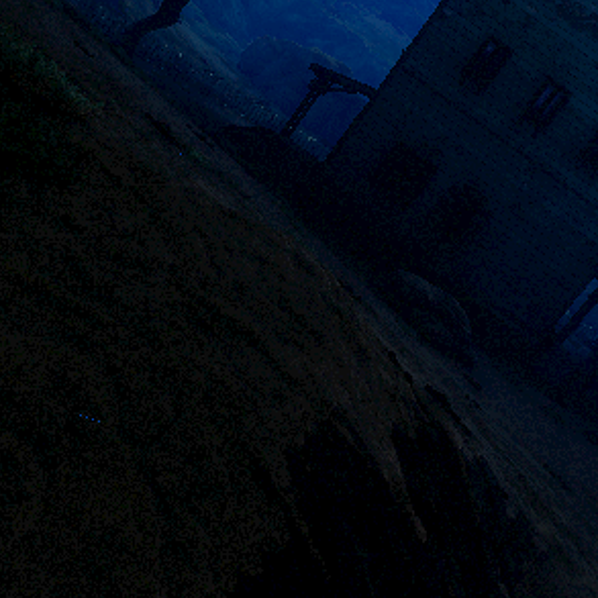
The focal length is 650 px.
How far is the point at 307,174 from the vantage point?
71.1ft

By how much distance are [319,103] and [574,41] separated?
2905 centimetres

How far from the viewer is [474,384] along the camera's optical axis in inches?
583

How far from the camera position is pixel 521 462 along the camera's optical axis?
38.6ft

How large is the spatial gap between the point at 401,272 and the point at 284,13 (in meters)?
66.1

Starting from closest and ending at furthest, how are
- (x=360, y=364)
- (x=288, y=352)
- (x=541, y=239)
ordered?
(x=288, y=352), (x=360, y=364), (x=541, y=239)

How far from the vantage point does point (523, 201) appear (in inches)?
719

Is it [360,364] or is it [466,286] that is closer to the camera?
[360,364]

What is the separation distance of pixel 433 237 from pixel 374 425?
1592 centimetres

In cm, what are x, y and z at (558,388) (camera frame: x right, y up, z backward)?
(750, -242, -1963)

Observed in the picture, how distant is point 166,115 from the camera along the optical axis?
1206cm

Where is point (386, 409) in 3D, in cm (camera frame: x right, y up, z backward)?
(50, -59, -392)

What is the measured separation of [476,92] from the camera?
1750 centimetres

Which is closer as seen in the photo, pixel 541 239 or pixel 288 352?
pixel 288 352

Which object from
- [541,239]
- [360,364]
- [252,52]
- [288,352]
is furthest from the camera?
[252,52]

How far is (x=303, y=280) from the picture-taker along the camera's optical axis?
4004 mm

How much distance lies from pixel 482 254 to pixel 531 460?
745 cm

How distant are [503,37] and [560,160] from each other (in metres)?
3.78

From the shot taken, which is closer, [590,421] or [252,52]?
[590,421]

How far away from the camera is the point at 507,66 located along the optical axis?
17241 mm

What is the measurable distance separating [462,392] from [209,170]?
643 cm

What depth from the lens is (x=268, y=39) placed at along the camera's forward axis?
48.4 m

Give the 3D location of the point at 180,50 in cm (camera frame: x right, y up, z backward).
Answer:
(-652, 1373, -3407)
